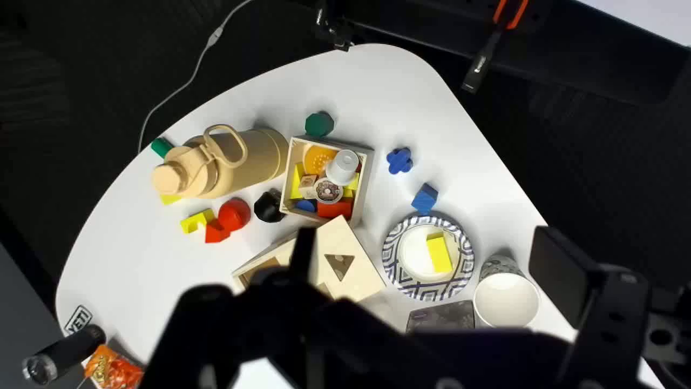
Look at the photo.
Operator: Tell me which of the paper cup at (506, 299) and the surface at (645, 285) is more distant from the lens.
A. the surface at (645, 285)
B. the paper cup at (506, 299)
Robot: B.
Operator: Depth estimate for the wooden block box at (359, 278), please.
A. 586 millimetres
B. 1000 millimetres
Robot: A.
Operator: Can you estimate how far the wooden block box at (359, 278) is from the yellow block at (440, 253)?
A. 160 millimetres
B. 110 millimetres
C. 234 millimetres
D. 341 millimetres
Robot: A.
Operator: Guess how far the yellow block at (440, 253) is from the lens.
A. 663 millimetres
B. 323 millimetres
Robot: A.
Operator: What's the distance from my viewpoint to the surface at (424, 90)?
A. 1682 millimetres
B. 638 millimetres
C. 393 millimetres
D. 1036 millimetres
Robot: B.
